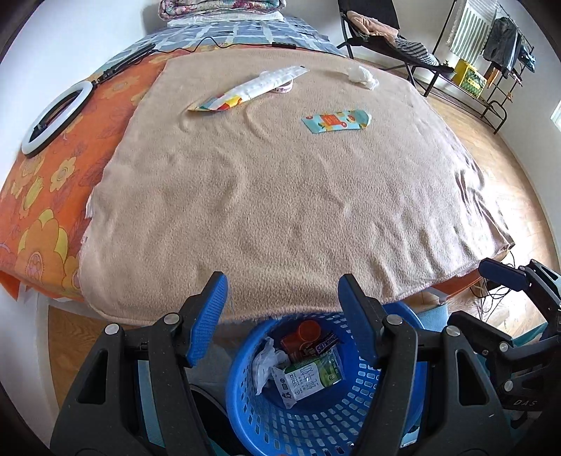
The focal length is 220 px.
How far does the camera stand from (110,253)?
0.15 m

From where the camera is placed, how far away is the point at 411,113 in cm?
34.2

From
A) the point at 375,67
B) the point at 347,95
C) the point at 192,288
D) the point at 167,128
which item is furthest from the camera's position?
the point at 375,67

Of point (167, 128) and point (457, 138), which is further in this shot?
point (457, 138)

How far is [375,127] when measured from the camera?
0.910 ft

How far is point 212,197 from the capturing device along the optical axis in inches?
7.29

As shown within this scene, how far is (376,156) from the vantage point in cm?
24.3

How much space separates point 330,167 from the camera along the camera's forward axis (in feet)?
0.72

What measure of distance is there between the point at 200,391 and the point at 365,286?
0.39 m

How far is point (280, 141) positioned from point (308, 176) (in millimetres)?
55

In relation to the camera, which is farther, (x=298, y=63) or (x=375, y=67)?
(x=375, y=67)

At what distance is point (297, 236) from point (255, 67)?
0.34m

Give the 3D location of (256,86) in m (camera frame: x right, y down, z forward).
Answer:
(-0.035, -0.187, 0.258)

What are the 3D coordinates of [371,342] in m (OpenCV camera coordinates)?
(0.033, 0.045, 0.065)

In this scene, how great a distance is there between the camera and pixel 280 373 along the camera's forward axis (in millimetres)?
309

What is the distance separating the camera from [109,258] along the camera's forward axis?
0.14 meters

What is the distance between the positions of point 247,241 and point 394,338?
0.435 feet

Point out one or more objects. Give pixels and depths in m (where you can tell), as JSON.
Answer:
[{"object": "milk carton", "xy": [311, 377], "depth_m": 0.313}, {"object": "crumpled tissue", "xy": [363, 75], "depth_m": 0.330}, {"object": "beige blanket", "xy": [280, 210], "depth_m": 0.189}, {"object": "tape roll", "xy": [282, 89], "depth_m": 0.280}, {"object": "clothes rack", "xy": [491, 52]}, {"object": "blue plastic basket", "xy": [315, 417]}]
